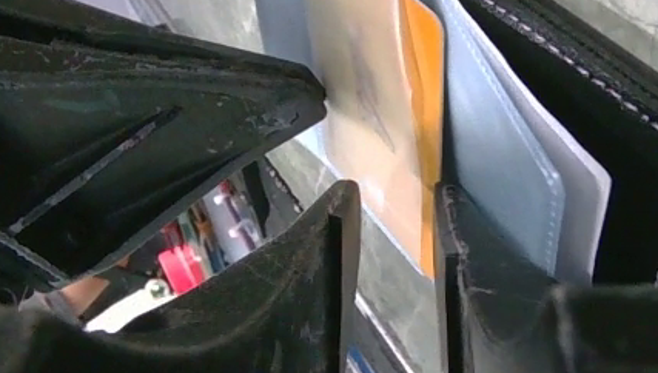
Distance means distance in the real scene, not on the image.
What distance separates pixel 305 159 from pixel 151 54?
12.7cm

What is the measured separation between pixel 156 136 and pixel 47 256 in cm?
4.1

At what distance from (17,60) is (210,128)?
0.044m

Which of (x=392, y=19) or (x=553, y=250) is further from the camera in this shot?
(x=392, y=19)

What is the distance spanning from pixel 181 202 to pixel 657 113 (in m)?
0.132

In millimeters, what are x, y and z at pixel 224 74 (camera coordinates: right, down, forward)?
(-25, -27, 163)

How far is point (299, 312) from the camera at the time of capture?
9.0 cm

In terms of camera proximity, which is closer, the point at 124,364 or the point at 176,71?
the point at 124,364

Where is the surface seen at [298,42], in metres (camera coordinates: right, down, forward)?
(-0.008, -0.039, 0.180)

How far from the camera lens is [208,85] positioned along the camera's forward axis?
6.43 inches

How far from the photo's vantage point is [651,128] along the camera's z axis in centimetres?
7.8

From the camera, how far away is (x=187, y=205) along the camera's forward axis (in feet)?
0.606

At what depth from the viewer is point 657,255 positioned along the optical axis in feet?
0.281

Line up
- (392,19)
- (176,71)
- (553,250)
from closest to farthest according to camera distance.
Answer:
1. (553,250)
2. (392,19)
3. (176,71)

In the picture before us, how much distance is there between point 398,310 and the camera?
25.2cm

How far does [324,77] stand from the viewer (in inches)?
6.96

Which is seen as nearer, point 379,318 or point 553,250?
point 553,250

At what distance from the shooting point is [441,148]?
13.3 cm

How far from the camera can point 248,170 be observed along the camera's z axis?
39.8cm

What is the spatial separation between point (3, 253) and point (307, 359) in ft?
0.363

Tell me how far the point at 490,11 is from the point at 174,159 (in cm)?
10.4

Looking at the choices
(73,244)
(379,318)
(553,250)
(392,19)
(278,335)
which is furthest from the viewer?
(379,318)

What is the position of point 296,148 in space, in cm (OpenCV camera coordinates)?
(-1.3, -1.7, 29.4)
